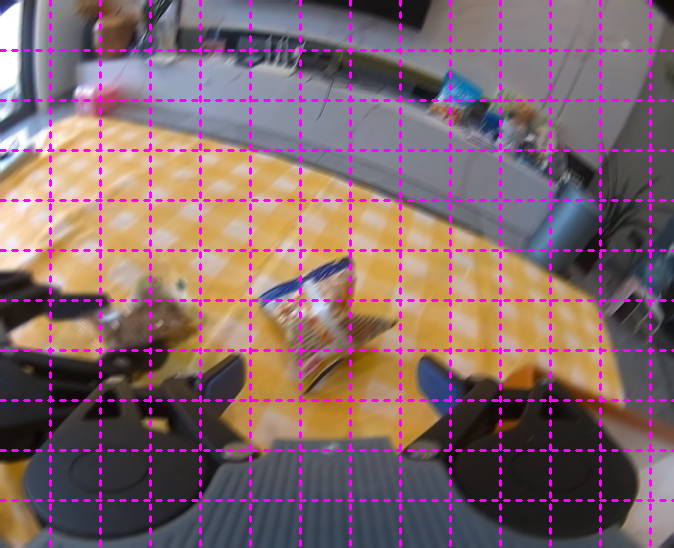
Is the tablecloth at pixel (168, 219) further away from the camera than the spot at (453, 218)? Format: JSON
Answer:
{"value": false}
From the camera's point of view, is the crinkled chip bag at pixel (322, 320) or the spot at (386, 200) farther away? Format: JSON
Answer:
{"value": "spot at (386, 200)"}
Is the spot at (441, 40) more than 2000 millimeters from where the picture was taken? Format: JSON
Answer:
{"value": false}
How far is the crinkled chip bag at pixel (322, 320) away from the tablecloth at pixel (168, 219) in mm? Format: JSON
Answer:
{"value_mm": 216}
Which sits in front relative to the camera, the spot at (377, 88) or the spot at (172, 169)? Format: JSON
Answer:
{"value": "spot at (172, 169)"}
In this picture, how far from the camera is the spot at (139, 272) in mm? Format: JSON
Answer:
{"value_mm": 254}
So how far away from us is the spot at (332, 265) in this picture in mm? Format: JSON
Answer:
{"value_mm": 263}
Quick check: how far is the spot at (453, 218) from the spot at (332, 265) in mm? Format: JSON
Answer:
{"value_mm": 1179}
